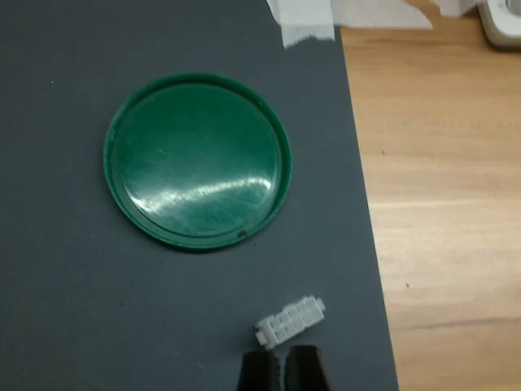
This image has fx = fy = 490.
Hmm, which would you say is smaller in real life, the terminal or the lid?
terminal
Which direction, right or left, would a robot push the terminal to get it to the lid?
left
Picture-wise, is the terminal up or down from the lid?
down
